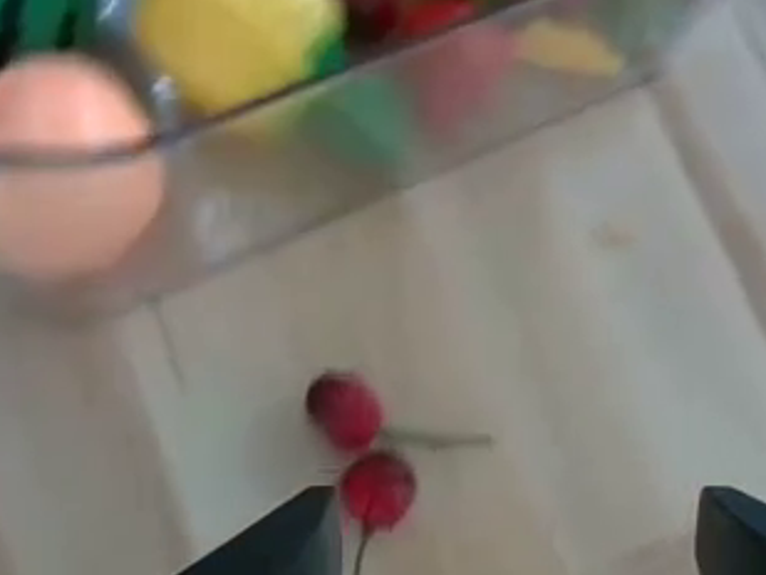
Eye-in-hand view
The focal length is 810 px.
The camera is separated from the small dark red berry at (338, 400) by 209 mm.
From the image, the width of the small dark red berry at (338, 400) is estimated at 23 mm.
